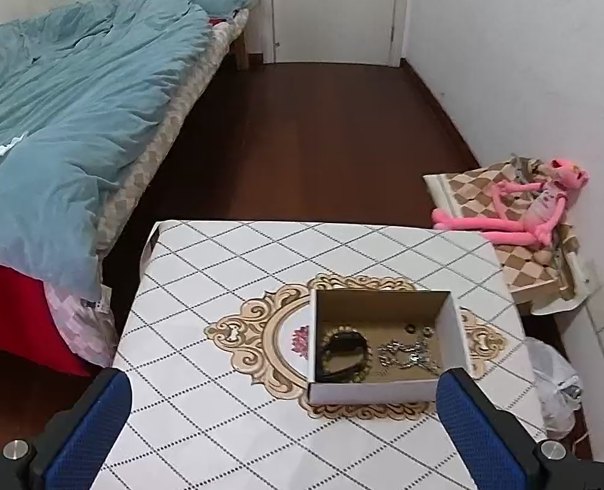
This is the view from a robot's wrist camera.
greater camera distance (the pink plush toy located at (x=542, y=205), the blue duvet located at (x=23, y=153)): The pink plush toy.
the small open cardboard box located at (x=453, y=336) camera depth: 42 cm.
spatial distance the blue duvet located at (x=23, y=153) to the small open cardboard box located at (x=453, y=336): 71 cm.
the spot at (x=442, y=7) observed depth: 155 cm.
